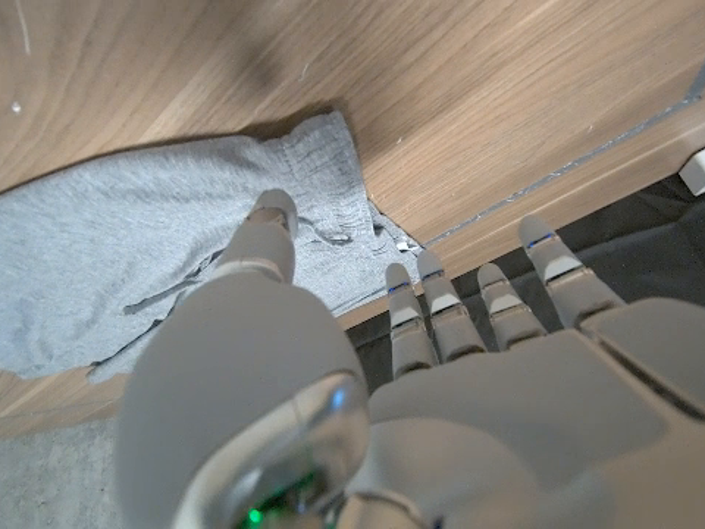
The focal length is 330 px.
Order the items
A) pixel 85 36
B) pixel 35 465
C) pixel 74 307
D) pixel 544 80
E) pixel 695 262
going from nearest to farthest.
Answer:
pixel 85 36 < pixel 544 80 < pixel 74 307 < pixel 695 262 < pixel 35 465

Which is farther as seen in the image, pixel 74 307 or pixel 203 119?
pixel 74 307

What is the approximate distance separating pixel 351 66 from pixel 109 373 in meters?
0.51

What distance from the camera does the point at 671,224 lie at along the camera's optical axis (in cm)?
50.6

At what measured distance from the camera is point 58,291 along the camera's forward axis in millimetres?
273

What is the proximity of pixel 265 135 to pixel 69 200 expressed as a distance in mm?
114

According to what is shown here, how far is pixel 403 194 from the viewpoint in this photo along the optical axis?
320 millimetres

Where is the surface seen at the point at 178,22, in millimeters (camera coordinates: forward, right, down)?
(144, -72, -92)

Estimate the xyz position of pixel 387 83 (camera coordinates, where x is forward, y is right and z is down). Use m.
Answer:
(0.199, 0.021, -0.100)

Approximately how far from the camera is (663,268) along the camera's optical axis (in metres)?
0.50

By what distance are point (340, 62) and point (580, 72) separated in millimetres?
189

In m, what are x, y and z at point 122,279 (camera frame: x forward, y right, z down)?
(0.289, -0.194, 0.013)

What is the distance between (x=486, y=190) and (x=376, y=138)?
18.5cm

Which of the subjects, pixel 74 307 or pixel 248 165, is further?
pixel 74 307

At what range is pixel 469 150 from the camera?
28.6 centimetres

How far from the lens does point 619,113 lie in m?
0.30

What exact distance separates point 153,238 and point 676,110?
0.51 meters

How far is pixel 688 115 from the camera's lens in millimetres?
345

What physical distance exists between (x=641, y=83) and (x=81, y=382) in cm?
80.8

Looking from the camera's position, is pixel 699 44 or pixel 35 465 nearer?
pixel 699 44

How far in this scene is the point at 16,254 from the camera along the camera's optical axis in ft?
0.72

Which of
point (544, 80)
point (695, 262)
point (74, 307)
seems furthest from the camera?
point (695, 262)

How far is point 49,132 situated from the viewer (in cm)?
17.1
